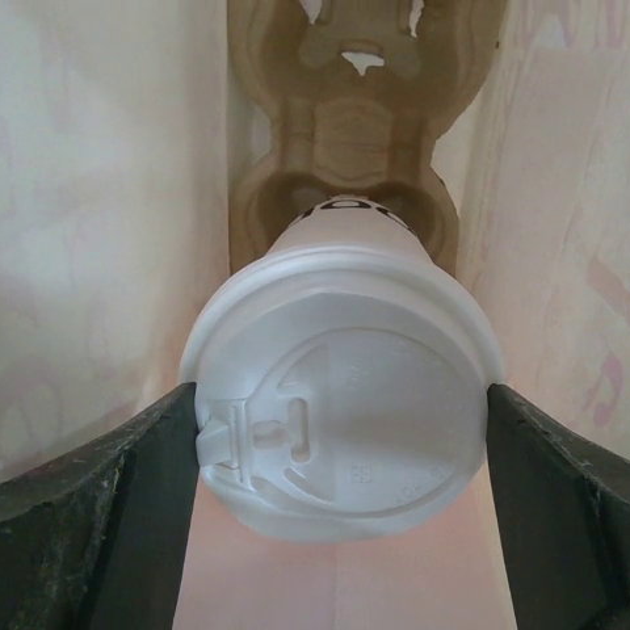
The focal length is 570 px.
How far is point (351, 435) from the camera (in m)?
0.134
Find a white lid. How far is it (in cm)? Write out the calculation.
Location: (340, 361)
Opposite edges: (197, 413), (501, 366)
Apparent size = √((501 − 197)² + (413 − 366)²) = 308 px
True size ≈ 7.3 cm
Distance = focal length × true size / apparent size = 570 × 7.3 / 308 = 13.5 cm
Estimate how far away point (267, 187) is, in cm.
29.6
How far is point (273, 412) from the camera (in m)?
0.131
